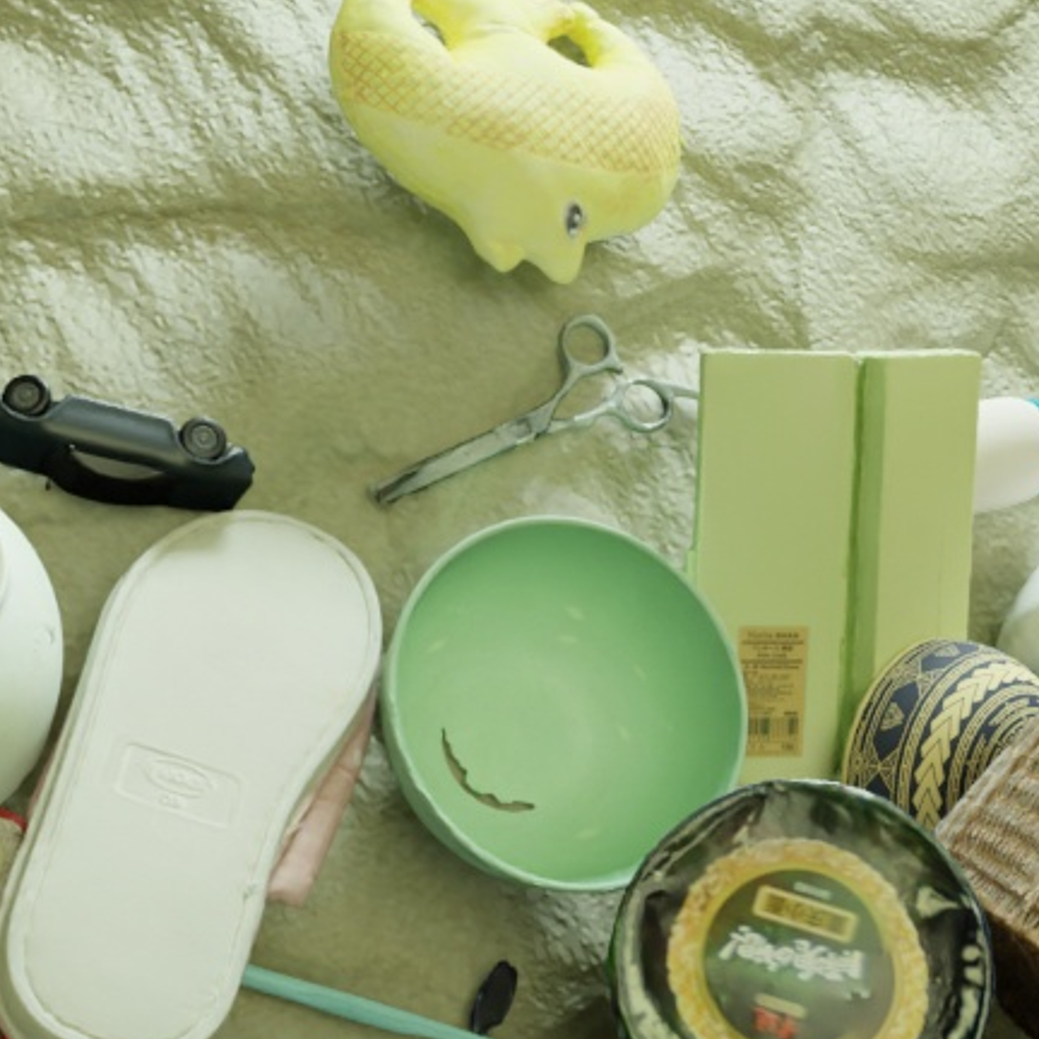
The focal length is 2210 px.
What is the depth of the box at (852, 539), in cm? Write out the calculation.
Edges: (841, 353), (819, 778)
True span ≈ 18.0 cm
Span in pixels = √((841 − 819)² + (778 − 353)²) = 426 px
Distance from the camera = focal length × true span / span in pixels = 2210 × 18.0 / 426 = 93.4 cm
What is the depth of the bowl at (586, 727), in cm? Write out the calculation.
Edges: (557, 516), (557, 891)
True span ≈ 15.0 cm
Span in pixels = 891 − 516 = 375 px
Distance from the camera = focal length × true span / span in pixels = 2210 × 15.0 / 375 = 88.4 cm
